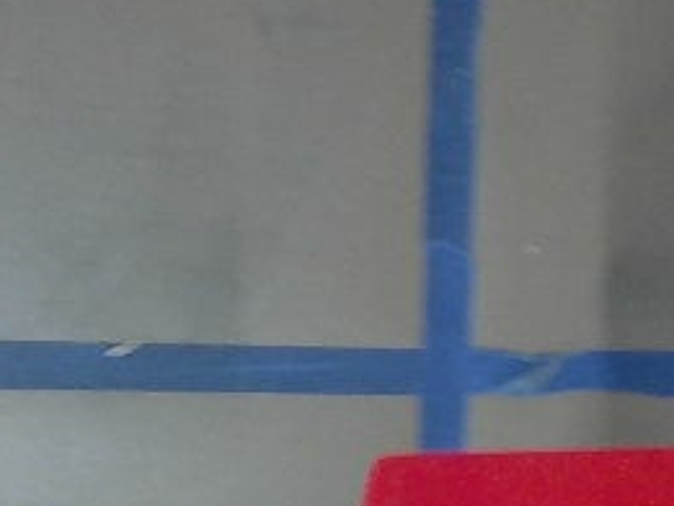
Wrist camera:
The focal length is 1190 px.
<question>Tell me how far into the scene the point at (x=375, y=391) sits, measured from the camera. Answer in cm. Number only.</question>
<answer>24.3</answer>
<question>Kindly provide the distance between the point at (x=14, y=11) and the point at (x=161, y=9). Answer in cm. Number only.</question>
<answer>2.7</answer>
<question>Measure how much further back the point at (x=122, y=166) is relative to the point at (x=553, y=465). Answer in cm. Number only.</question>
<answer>8.4</answer>
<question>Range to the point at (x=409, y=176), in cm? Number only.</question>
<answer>23.4</answer>
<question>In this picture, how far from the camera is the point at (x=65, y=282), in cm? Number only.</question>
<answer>24.3</answer>
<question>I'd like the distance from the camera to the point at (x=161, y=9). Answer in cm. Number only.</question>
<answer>23.1</answer>
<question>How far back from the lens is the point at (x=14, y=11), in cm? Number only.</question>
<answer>23.3</answer>
